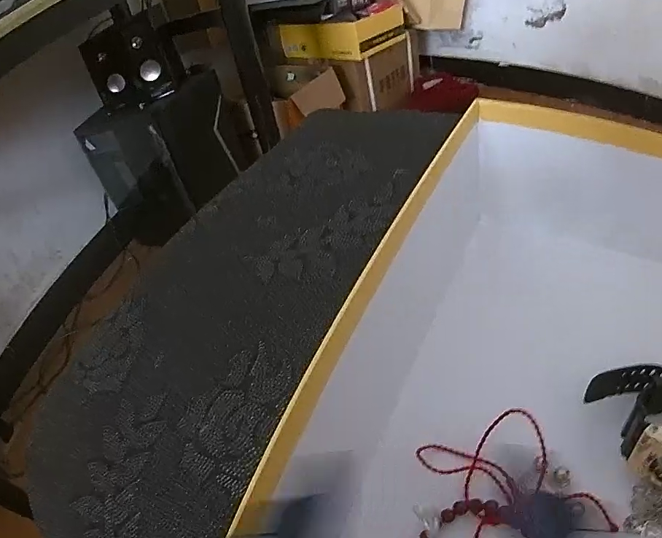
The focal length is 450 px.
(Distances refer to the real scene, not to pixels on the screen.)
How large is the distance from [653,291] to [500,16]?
141.1 cm

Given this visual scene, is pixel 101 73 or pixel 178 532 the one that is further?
pixel 101 73

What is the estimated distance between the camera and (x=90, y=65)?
82.7cm

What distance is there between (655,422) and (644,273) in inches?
4.97

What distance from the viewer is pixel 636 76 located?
1138 millimetres

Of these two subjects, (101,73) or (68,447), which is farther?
(101,73)

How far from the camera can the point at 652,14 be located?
96.3 cm

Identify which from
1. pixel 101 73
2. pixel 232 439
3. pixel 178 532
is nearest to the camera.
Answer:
pixel 178 532

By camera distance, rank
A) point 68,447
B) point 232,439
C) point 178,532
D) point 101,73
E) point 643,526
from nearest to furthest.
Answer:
point 643,526 → point 178,532 → point 232,439 → point 68,447 → point 101,73

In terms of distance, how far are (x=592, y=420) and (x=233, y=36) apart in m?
0.862

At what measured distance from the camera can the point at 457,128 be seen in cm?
24.5

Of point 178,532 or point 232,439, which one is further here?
point 232,439

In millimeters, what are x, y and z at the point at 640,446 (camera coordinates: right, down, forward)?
(147, 82, 164)

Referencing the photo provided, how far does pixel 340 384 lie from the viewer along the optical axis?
0.571 ft

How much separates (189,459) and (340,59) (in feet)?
3.741

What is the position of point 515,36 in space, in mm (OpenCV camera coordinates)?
(581, -838, 1314)

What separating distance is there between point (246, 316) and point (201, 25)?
754mm

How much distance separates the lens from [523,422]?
8.59 inches

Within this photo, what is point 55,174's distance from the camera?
1.006 m

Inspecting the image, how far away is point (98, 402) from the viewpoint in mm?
309

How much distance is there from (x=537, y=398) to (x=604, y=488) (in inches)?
2.59

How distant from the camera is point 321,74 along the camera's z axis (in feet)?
3.743

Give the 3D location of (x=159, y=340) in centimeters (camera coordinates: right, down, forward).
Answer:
(-13.8, 5.1, 33.4)
